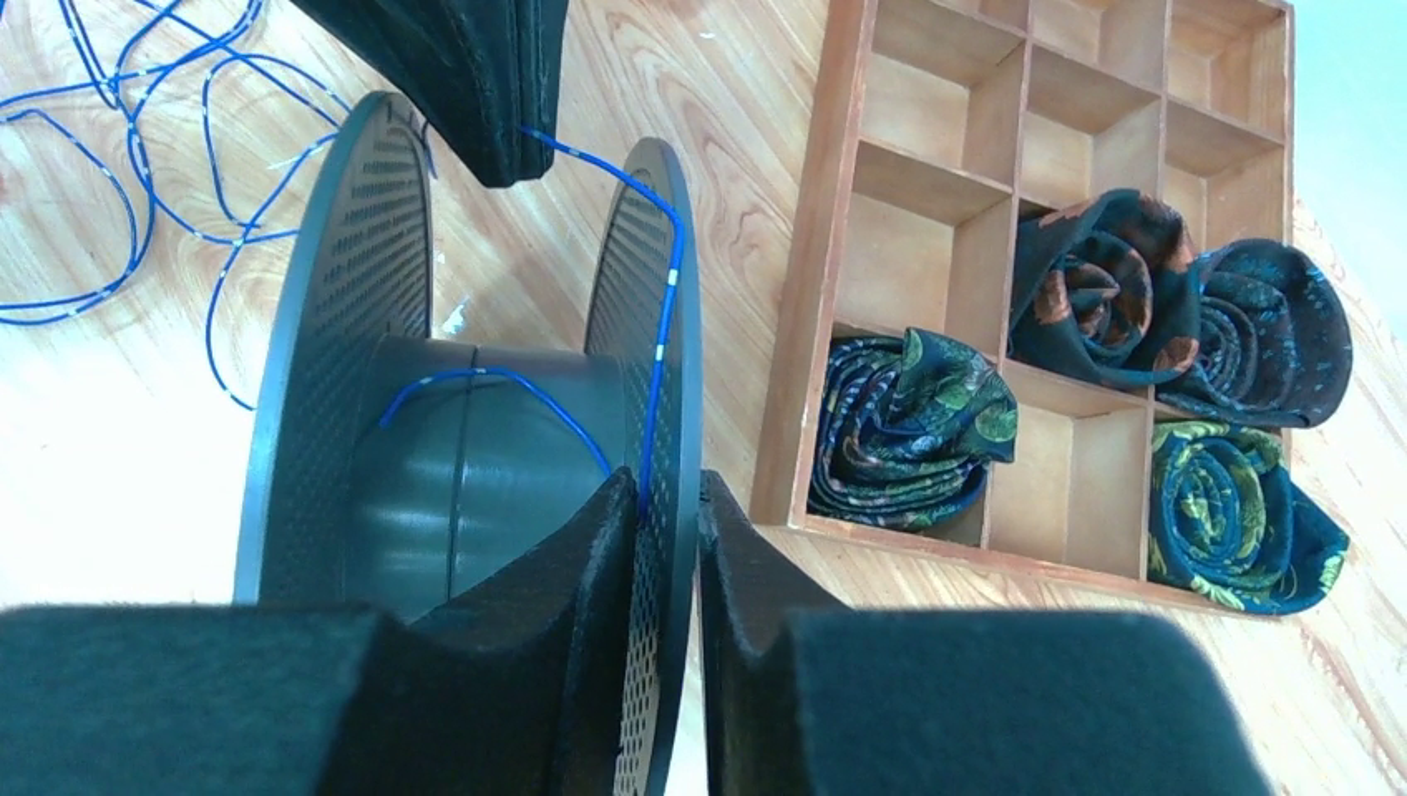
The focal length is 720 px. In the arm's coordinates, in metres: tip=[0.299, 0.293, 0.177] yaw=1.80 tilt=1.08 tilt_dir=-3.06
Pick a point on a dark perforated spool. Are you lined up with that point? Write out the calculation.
Dark perforated spool: at (394, 513)
Going straight down, the gripper lands at: (576, 510)
Offset right in the picture: about -0.057 m
Offset up in the picture: about -0.005 m
Picture right, in the arm's axes = (cos(yaw), sin(yaw)) = (cos(1.80), sin(1.80)) = (-0.227, 0.974)
Picture up, in the arm's axes = (-sin(yaw), cos(yaw)) = (-0.974, -0.227)
Move = offset right * picture right + offset up * picture up = -0.057 * (-0.227, 0.974) + (-0.005) * (-0.974, -0.227) = (0.018, -0.054) m
New position = tip + move = (0.299, 0.293) + (0.018, -0.054) = (0.317, 0.239) m
Length of the move = sqrt(0.018^2 + (-0.054)^2) = 0.057 m
Lined up (within 0.02 m)? 0.057 >= 0.02, so no
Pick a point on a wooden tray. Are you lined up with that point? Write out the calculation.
Wooden tray: at (1009, 106)
Going straight down, the gripper lands at: (576, 510)
Offset right in the picture: about 0.199 m
Offset up in the picture: about 0.199 m
Picture right, in the arm's axes = (cos(yaw), sin(yaw)) = (cos(1.80), sin(1.80)) = (-0.227, 0.974)
Picture up, in the arm's axes = (-sin(yaw), cos(yaw)) = (-0.974, -0.227)
Move = offset right * picture right + offset up * picture up = 0.199 * (-0.227, 0.974) + 0.199 * (-0.974, -0.227) = (-0.239, 0.149) m
New position = tip + move = (0.299, 0.293) + (-0.239, 0.149) = (0.060, 0.442) m
Length of the move = sqrt((-0.239)^2 + 0.149^2) = 0.282 m
Lined up (within 0.02 m)? 0.282 >= 0.02, so no
